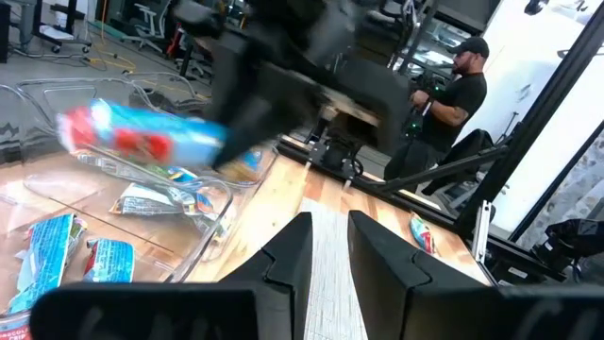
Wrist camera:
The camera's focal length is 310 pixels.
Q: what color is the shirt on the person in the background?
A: black
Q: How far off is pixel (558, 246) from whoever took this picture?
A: about 75 cm
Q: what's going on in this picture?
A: a robot's wrist camera looks over a wooden table with small snack-like packets in clear plastic bins, while another blurry dark robot arm holds a packet and a man stands in the background.
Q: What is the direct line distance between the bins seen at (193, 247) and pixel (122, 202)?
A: about 10 cm
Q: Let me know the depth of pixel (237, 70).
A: about 20 cm
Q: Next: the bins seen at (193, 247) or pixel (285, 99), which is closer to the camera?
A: pixel (285, 99)
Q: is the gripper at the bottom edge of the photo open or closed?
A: it's open a bit, with a gap between its two black fingers.
